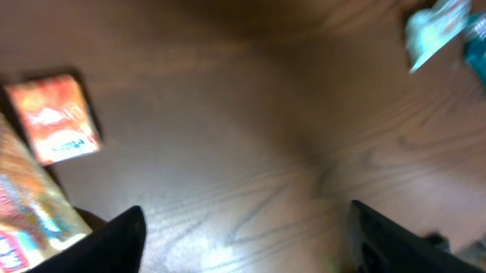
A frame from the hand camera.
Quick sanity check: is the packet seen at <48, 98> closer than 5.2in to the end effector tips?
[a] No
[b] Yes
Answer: [a]
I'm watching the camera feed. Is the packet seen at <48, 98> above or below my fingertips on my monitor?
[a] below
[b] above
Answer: [b]
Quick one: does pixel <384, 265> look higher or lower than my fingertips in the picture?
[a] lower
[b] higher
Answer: [a]
